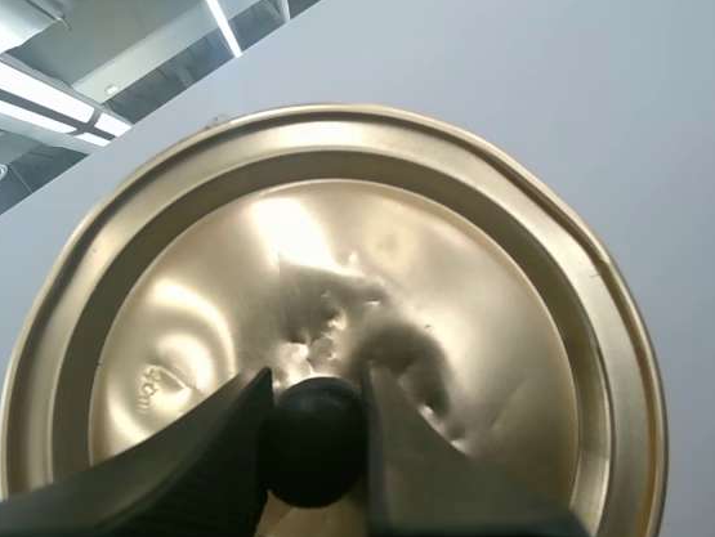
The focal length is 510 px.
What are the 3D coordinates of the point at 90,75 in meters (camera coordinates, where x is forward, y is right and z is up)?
(1.543, -0.821, 0.596)

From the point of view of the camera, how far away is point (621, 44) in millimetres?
382

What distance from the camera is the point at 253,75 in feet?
1.304

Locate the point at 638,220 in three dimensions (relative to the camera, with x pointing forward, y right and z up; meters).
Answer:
(0.360, 0.205, 0.035)

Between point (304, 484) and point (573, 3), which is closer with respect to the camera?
point (304, 484)

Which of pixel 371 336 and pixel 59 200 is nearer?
pixel 371 336

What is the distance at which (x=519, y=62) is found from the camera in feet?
1.264

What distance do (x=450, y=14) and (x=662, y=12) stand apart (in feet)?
0.549

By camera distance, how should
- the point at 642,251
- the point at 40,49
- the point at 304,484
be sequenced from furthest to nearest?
the point at 40,49, the point at 642,251, the point at 304,484

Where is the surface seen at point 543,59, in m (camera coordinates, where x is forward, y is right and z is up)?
(0.384, 0.145, 0.163)

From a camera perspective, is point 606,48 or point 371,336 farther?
point 606,48

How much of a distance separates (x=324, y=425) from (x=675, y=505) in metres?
0.404

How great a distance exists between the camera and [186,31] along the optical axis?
4.955 feet

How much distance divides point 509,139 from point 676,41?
0.156 meters

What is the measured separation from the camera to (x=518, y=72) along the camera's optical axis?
38.4 cm

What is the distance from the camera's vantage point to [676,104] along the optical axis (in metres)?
0.370

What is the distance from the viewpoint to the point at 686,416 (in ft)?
1.249

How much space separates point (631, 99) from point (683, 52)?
58 millimetres

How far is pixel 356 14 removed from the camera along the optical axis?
40.2cm

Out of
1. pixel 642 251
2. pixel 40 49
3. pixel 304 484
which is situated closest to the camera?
pixel 304 484

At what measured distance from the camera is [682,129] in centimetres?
36.6

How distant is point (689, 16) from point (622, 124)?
0.109 metres

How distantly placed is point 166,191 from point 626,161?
0.339 meters
